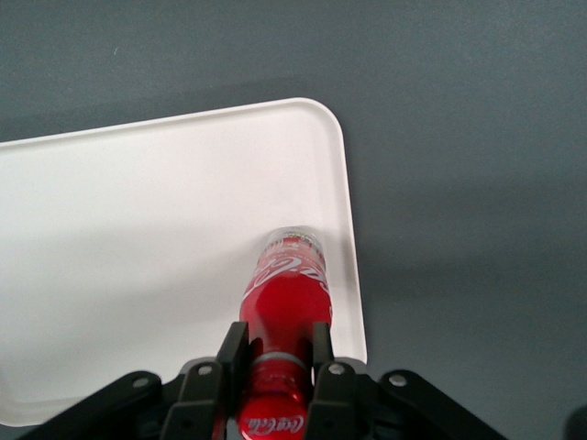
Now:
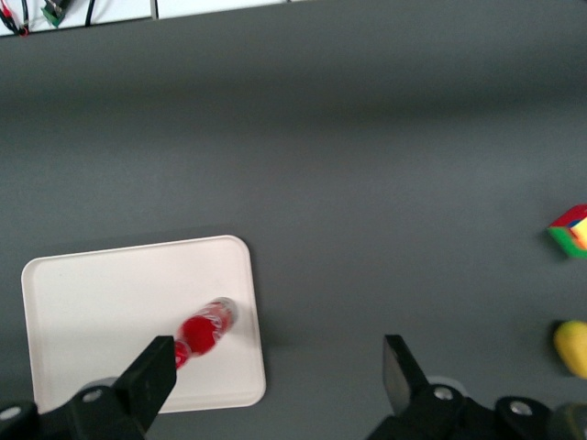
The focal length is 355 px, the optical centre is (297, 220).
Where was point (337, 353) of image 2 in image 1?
[487, 303]
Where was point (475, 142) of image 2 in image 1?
out of view
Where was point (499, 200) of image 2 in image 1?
out of view
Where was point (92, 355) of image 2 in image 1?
[60, 327]
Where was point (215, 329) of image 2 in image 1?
[326, 292]
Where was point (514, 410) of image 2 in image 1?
on the gripper
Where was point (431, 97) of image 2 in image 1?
out of view
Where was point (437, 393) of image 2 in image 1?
on the gripper
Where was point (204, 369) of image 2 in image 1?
hidden
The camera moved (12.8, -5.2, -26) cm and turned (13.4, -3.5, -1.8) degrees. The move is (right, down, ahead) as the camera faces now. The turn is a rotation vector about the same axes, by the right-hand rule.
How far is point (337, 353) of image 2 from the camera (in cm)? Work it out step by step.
In image 1: (487, 303)
Lens distortion: small
With the camera's turn undone = (487, 303) rotated by (-13.4, 3.5, 1.8) degrees = (531, 410)
Parallax in x = 531 − 337 = 194 px
Pixels from centre = 531 − 297 = 234 px
Depth = (focal length × move right − pixels from centre × move ahead) ÷ parallax = (355 × 12.8 − 234 × (-26)) ÷ 194 = (4544 − (-6084)) ÷ 194 = 10628 ÷ 194 = 54.8 cm
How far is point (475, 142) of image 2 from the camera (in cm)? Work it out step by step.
In image 1: out of view, so can't triangulate
Estimated depth ≈ 53.4 cm
